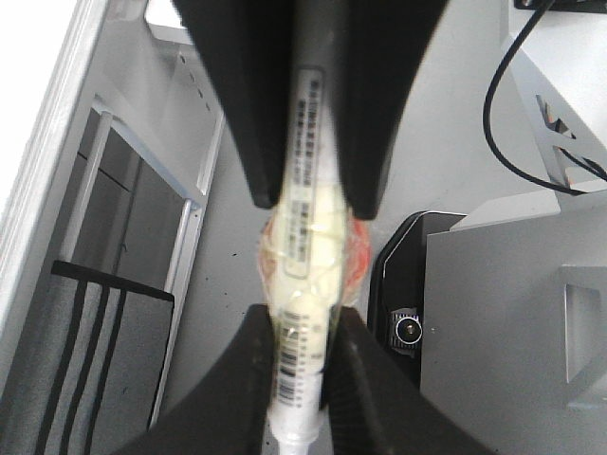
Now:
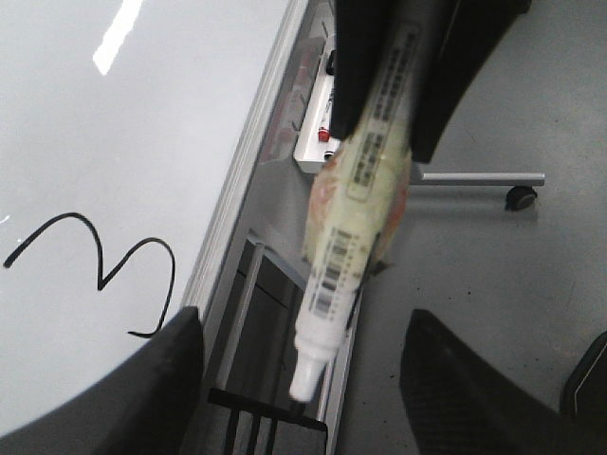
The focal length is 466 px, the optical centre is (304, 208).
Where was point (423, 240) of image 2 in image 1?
hidden
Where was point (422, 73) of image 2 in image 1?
moved
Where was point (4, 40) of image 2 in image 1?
out of view
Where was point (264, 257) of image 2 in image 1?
[111, 129]
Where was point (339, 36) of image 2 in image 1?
moved
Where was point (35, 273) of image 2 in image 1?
out of view
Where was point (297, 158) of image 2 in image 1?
[148, 20]
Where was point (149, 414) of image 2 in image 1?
on the gripper
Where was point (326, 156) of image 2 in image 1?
[183, 23]
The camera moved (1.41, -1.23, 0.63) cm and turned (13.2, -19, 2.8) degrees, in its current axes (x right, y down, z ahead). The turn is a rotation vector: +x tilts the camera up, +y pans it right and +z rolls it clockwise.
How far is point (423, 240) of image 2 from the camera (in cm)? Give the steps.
In image 1: hidden, so can't triangulate
Estimated depth: about 119.9 cm
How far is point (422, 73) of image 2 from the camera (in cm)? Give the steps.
In image 1: it moved, so can't triangulate
Estimated depth: about 11.1 cm
